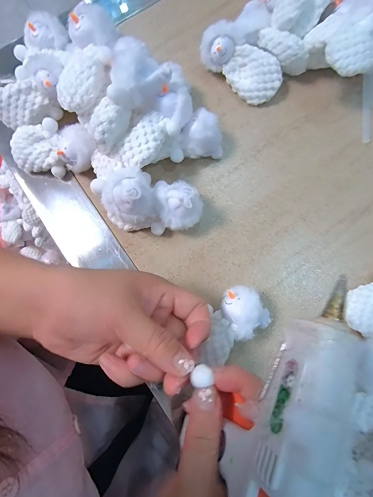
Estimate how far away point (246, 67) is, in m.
0.26
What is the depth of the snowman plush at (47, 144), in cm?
26.5
